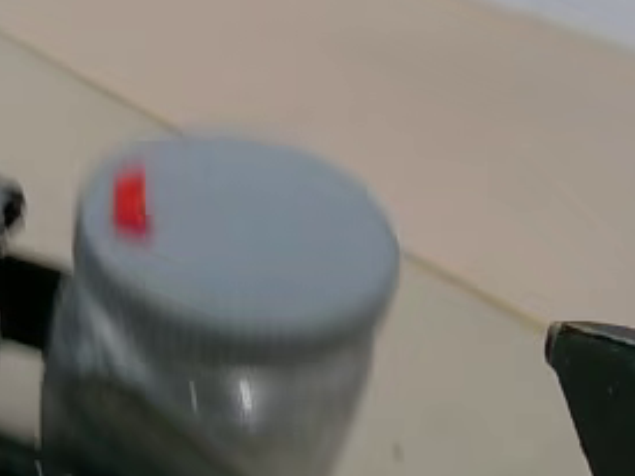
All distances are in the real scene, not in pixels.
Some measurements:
Going straight from the spot at (243, 287) to the spot at (160, 280) covers 1.2 cm.
Going straight from the spot at (303, 329) to the spot at (296, 317) covers 0.2 cm.
Going straight from the spot at (146, 169) to the spot at (81, 109) covers 32.3 cm.
From the viewpoint of this photo, the spot at (303, 329) is 13.1 cm away.
Subtracting the depth of the spot at (296, 317) from that of the spot at (81, 109) gives 32.3 cm.
The spot at (160, 280) sits 13.0 cm from the camera.
